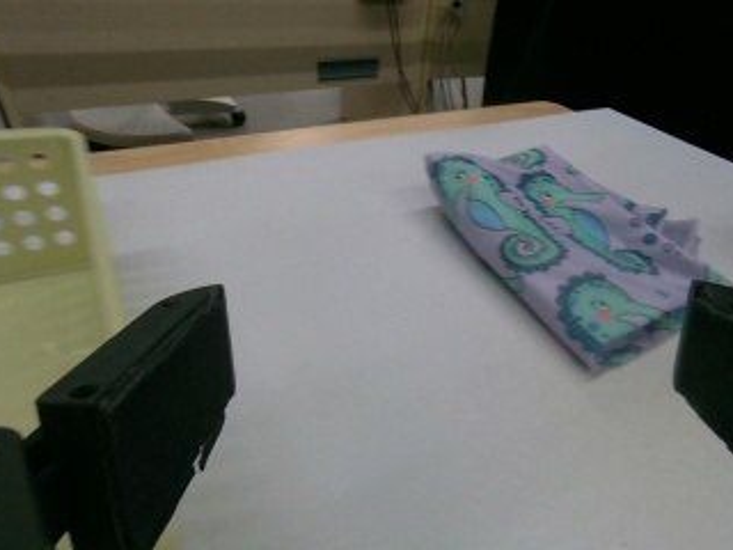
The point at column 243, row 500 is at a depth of 20.0 cm.
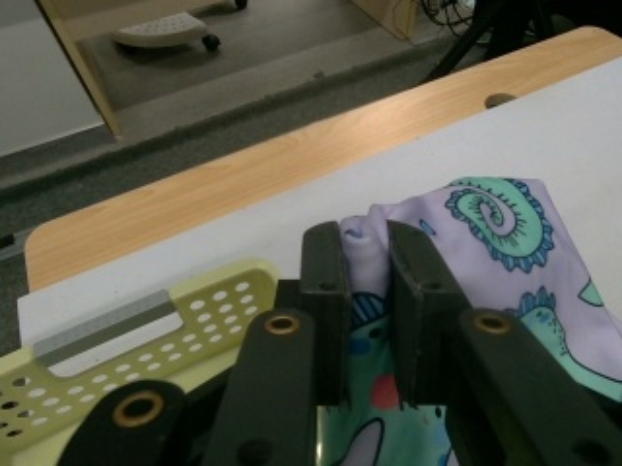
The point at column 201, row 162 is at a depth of 130.6 cm.
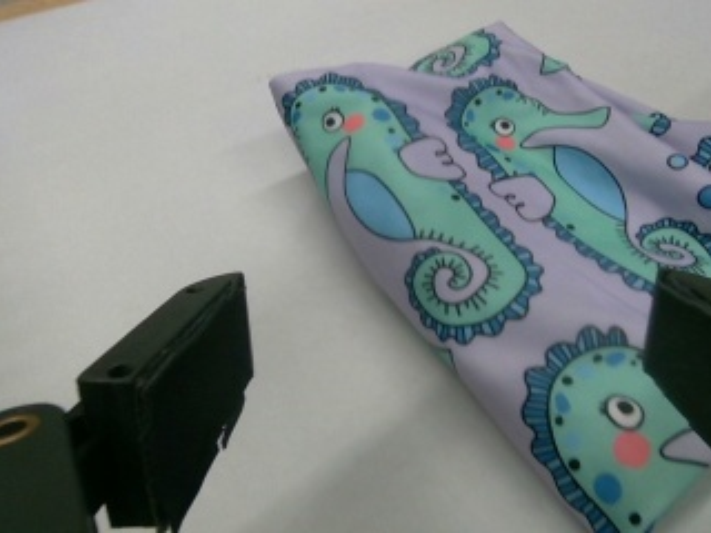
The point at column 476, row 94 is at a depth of 19.7 cm.
